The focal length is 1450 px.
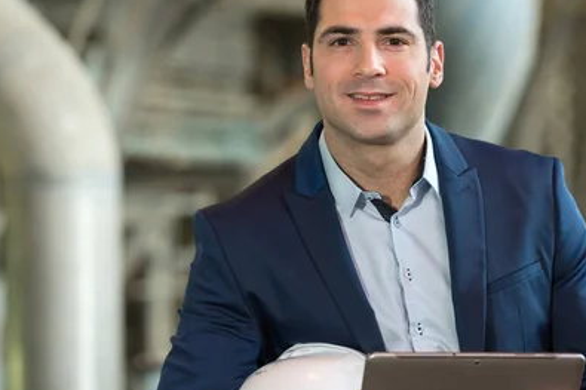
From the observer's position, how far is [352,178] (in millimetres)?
2222

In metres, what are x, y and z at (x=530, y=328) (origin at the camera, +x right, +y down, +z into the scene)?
(0.35, 0.20, 2.17)

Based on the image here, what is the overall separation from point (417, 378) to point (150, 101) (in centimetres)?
1238

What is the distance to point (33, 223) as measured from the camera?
6.37m

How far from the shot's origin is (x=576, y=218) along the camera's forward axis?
2199 millimetres

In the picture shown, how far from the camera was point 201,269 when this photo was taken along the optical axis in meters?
2.15

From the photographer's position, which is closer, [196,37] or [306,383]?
[306,383]

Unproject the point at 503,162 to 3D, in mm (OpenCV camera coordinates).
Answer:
(325, -50, 2251)

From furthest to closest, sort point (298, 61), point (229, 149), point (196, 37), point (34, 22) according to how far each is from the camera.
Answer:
point (298, 61), point (196, 37), point (229, 149), point (34, 22)

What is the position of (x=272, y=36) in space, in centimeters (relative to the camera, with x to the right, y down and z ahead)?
(-27, -209, 1918)

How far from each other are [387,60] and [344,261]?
30cm

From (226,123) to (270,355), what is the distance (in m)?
10.1

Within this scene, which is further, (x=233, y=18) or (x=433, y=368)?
(x=233, y=18)

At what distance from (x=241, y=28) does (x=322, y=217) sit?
15.4 m

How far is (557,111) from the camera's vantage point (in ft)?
68.8

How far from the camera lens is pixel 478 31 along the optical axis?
4713mm

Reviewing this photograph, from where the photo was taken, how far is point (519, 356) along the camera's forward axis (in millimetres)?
1839

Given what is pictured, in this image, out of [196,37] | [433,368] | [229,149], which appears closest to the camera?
[433,368]

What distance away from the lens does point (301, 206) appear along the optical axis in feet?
7.13

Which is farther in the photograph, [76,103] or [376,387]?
[76,103]

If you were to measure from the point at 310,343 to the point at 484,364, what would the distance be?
0.37 m

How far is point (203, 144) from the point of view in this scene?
11.9 m

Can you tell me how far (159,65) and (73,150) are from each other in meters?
8.34
